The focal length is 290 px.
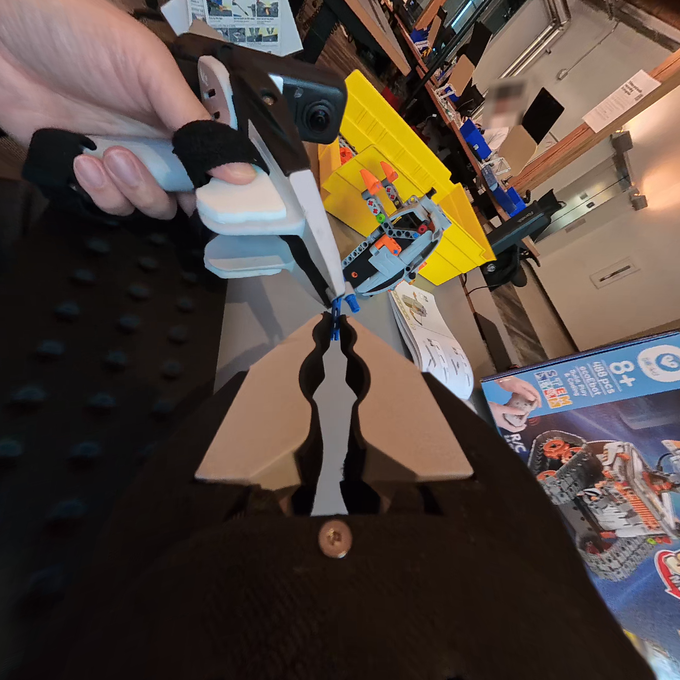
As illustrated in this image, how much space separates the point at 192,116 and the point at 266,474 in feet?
0.494

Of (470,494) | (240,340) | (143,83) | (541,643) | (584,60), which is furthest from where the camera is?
(584,60)

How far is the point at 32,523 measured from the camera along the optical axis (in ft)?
0.335

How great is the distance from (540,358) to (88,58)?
4680 millimetres

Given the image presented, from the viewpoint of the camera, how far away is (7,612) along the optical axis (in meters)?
0.091

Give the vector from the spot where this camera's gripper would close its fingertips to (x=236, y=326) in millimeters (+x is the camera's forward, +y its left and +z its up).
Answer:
(63, 77, -3)

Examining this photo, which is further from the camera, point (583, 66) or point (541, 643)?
point (583, 66)

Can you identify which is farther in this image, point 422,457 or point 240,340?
point 240,340

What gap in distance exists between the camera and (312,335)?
11.5 centimetres

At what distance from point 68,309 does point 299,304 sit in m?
0.164

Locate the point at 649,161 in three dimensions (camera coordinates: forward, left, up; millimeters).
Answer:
(4702, -5098, 2939)

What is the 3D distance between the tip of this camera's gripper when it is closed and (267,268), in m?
0.053

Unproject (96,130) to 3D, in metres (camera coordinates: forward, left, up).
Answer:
(0.140, 0.119, 0.103)

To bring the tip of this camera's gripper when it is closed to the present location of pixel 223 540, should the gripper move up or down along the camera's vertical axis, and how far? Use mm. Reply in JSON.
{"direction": "down", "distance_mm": 48}

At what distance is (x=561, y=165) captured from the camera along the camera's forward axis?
9.421 feet

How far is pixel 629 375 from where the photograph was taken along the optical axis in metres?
0.340

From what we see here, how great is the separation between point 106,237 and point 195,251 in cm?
4.8

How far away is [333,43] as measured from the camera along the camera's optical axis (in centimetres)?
365.8

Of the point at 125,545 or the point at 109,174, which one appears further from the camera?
the point at 109,174

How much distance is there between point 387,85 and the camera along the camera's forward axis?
12.644 ft

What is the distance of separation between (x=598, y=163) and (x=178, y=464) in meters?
7.351

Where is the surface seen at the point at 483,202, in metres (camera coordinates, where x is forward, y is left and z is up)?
(2.107, -1.060, 1.013)

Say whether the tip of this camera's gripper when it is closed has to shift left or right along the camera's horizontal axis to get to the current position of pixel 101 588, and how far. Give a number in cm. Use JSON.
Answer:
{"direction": "left", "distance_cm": 3.8}

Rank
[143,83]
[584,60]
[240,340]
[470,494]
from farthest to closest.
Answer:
[584,60], [240,340], [143,83], [470,494]

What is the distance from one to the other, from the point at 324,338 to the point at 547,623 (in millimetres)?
105

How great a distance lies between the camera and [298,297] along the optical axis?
0.274 meters

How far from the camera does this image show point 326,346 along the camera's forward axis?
12.6cm
